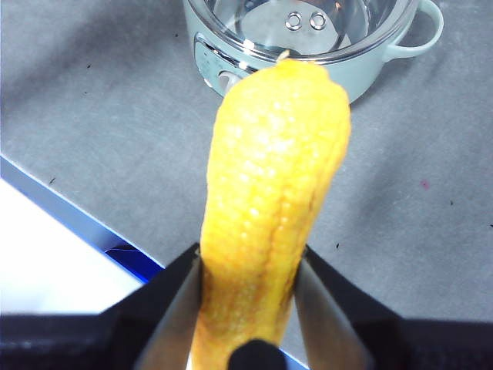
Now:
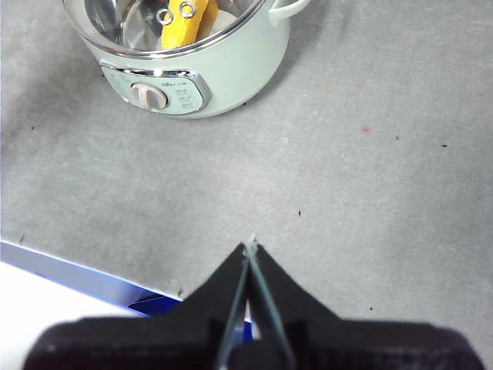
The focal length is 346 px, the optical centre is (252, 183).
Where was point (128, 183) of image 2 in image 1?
[175, 159]
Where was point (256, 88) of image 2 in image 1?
hidden
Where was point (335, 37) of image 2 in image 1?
[422, 79]
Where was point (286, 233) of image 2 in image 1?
hidden
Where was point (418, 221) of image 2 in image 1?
[447, 290]
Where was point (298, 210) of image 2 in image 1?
[336, 242]
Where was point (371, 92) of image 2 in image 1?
[441, 148]
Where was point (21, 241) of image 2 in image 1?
[50, 183]
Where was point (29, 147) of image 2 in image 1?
[81, 86]
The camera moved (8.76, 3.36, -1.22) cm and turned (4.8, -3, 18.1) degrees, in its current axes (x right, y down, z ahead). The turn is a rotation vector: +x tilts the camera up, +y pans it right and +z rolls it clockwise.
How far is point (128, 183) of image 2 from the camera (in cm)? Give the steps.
In image 1: (175, 159)
Lens distortion: small
Corrected for the turn = (175, 159) rotated by (-4.8, 3, -18.1) degrees = (194, 210)
Parallax in x = 194 - 128 = 66 px
Pixels from centre = 194 - 252 = -58 px
Depth = (focal length * move right - pixels from centre * move ahead) / parallax = (346 * 8.76 - (-58) * (-1.22)) / 66 = (3030.96 - 70.76) / 66 = 2960.2 / 66 = 44.9 cm
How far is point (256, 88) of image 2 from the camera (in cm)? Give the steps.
In image 1: hidden, so can't triangulate
Estimated depth: about 42.5 cm
